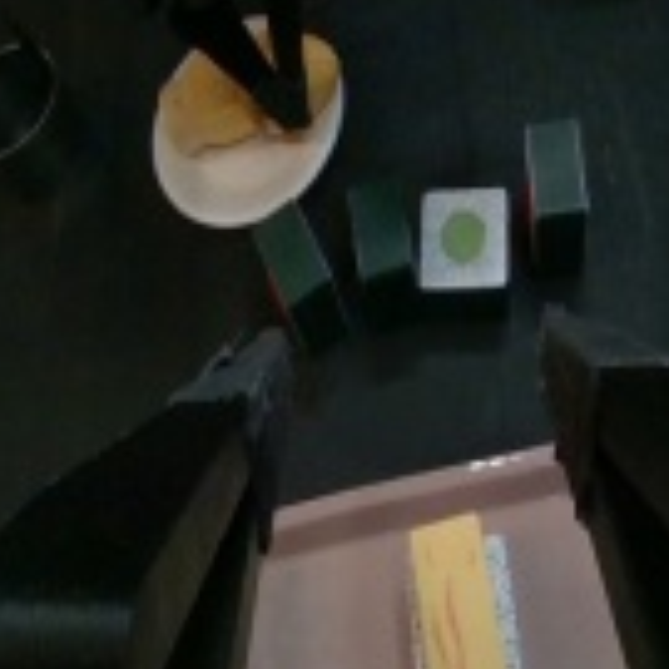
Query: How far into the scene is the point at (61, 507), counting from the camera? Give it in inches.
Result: 3.5 in
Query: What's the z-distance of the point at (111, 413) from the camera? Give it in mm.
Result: 358 mm
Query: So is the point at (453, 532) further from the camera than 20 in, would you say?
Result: No
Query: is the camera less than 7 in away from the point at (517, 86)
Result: No
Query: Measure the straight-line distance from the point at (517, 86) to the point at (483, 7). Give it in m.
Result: 0.044 m
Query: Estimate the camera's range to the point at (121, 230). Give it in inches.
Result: 15.5 in
